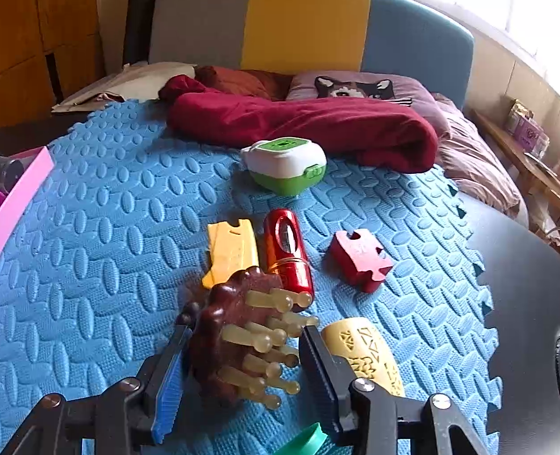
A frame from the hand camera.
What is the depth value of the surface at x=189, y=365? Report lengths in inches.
3.8 in
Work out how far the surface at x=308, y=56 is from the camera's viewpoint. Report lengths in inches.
29.2 in
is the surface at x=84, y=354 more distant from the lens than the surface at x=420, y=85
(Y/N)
N
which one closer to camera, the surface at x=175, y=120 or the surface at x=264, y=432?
the surface at x=264, y=432
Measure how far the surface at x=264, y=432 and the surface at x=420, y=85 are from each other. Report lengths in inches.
30.9 in
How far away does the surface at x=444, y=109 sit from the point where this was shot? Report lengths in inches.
23.6 in
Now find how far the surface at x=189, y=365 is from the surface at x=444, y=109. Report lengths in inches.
31.5 in
